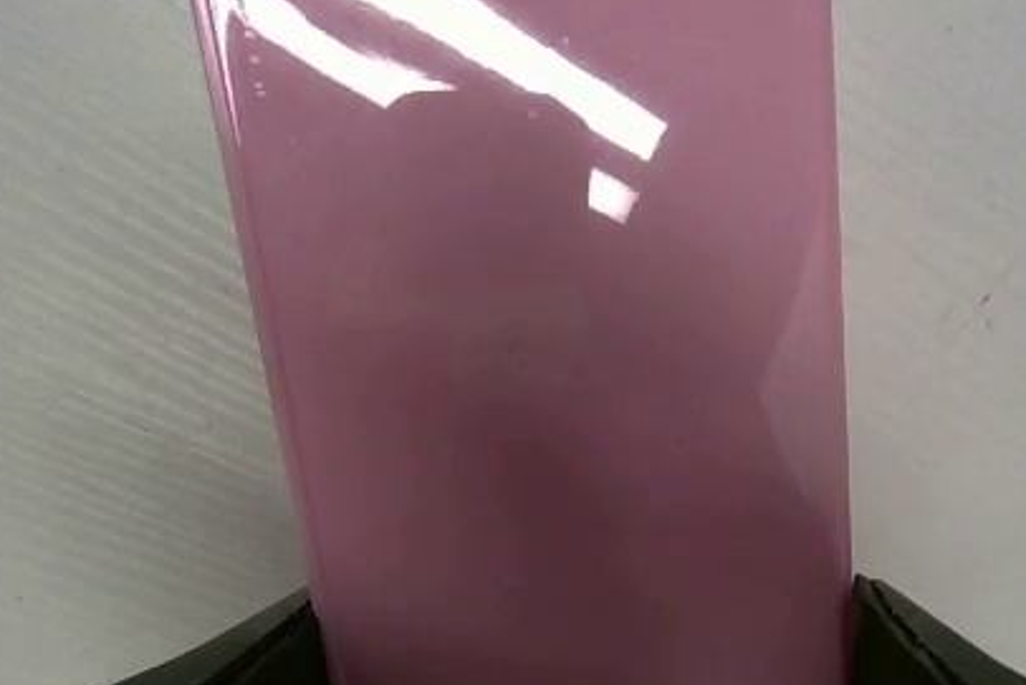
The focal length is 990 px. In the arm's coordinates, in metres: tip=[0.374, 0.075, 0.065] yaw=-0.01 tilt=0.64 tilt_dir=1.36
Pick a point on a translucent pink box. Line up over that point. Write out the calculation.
Translucent pink box: at (529, 102)
Going straight down, the gripper lands at: (608, 600)
Offset right in the image ≈ -0.011 m
Offset up in the image ≈ 0.069 m
Image right, in the arm's axes = (cos(yaw), sin(yaw)) = (cos(-0.01), sin(-0.01)) = (1.000, -0.010)
Image up, in the arm's axes = (-sin(yaw), cos(yaw)) = (0.010, 1.000)
Move = offset right × image right + offset up × image up = -0.011 × (1.000, -0.010) + 0.069 × (0.010, 1.000) = (-0.010, 0.069) m
Goal = tip + move = (0.374, 0.075) + (-0.010, 0.069) = (0.364, 0.144) m
Distance to move = √((-0.010)² + 0.069²) = 0.070 m
Lined up to begin with (within 0.02 m)? 0.070 ≥ 0.02, so no
